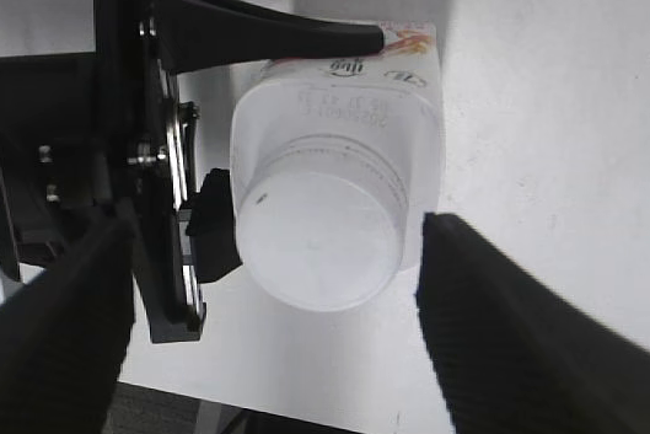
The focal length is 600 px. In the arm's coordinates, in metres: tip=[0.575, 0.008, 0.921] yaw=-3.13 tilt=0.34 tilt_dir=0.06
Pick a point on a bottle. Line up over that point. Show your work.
Bottle: at (336, 138)
Going straight down, the gripper lands at: (296, 226)
Gap right in the picture ≈ 0.004 m
Gap up in the picture ≈ 0.014 m
Picture right, in the arm's axes = (cos(yaw), sin(yaw)) = (cos(-3.13), sin(-3.13)) = (-1.000, -0.012)
Picture up, in the arm's axes = (-sin(yaw), cos(yaw)) = (0.012, -1.000)
Move = gap right × picture right + gap up × picture up = 0.004 × (-1.000, -0.012) + 0.014 × (0.012, -1.000) = (-0.004, -0.014) m
Goal = tip + move = (0.575, 0.008) + (-0.004, -0.014) = (0.571, -0.006) m
Length of the move = √((-0.004)² + (-0.014)²) = 0.015 m
Lined up already (within 0.02 m)? 0.015 < 0.02, so yes
